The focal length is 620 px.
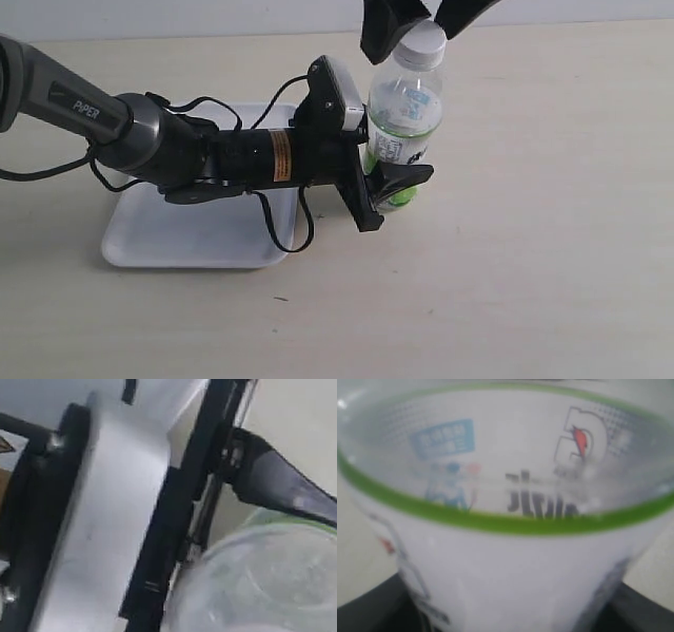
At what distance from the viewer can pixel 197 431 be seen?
0.24 metres

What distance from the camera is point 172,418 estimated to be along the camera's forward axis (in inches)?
13.66

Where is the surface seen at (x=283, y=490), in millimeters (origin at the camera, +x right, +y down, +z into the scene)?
(44, -6, 235)

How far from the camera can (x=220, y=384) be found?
24.3 centimetres

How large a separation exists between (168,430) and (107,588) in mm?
185

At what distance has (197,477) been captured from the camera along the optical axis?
23.6 cm

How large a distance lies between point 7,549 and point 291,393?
18.6cm

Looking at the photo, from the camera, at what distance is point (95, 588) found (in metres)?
0.17

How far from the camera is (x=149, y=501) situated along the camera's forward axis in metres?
0.17

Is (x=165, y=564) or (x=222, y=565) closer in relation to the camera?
(x=222, y=565)

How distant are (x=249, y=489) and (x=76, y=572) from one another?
0.294 ft

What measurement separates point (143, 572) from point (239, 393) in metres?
0.08

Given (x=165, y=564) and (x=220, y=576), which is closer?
(x=220, y=576)

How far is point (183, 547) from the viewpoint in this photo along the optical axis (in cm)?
23.0

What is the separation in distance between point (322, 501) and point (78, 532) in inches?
4.28

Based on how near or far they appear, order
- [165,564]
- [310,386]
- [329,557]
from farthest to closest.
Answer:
[310,386] → [165,564] → [329,557]

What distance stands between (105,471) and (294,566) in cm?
5.6

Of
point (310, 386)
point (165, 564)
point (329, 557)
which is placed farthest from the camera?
point (310, 386)

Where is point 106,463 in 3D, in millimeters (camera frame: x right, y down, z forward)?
(-16, -11, 168)

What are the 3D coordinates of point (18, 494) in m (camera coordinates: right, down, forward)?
(-0.055, -0.004, 0.234)

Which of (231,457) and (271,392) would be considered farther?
(271,392)

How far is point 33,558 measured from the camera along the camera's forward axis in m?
0.18

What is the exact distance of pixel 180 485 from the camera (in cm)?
23.6
